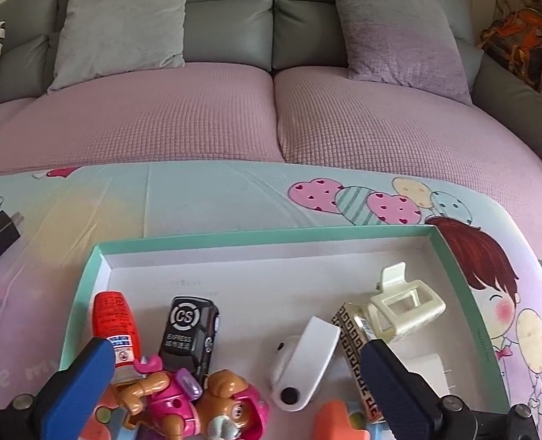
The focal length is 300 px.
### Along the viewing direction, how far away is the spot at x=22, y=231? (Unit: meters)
About 0.241 m from the camera.

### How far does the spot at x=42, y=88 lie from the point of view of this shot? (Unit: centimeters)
The camera is 74.8 cm from the spot at x=42, y=88.

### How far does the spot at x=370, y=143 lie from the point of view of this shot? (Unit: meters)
Roughly 0.424 m from the viewpoint.

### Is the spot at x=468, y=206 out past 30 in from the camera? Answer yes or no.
no

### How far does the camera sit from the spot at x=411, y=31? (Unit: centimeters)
Estimated at 61.6 cm.

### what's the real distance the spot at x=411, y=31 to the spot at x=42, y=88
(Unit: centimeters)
Somewhere around 119.1 cm.

